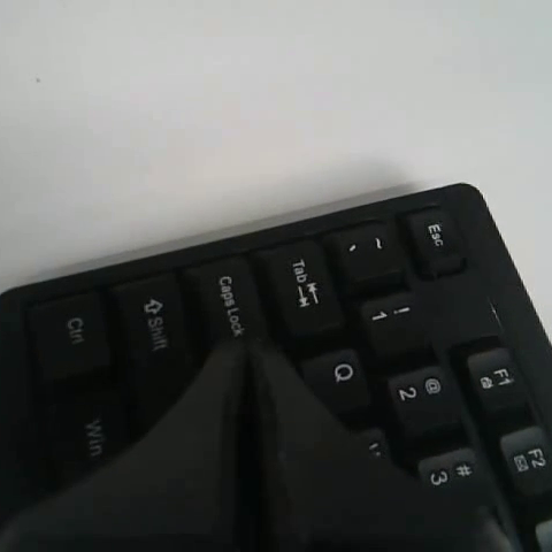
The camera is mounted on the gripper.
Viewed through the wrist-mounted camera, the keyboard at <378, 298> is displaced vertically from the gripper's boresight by 13 mm up.
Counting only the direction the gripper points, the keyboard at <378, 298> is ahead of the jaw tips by 29 mm.
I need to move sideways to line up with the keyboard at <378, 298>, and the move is 34 mm right.
